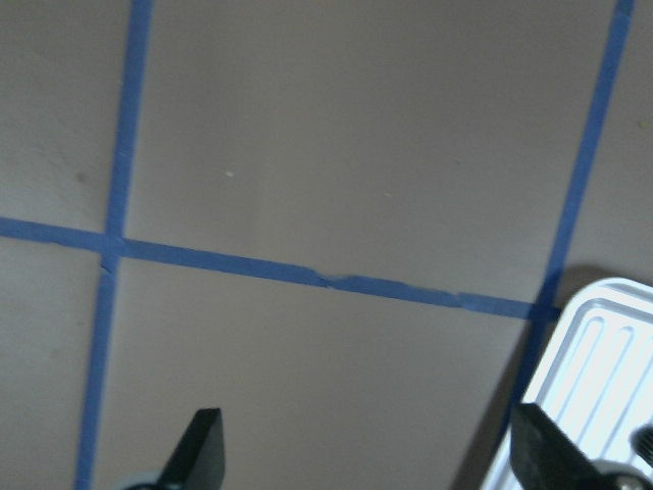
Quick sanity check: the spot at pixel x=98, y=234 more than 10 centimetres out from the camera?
Yes

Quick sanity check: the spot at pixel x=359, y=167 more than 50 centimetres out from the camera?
No

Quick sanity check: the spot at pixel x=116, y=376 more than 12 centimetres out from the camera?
Yes

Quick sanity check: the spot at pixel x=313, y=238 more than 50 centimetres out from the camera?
No

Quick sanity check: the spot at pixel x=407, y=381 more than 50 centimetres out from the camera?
No

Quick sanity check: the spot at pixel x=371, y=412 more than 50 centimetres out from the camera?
No

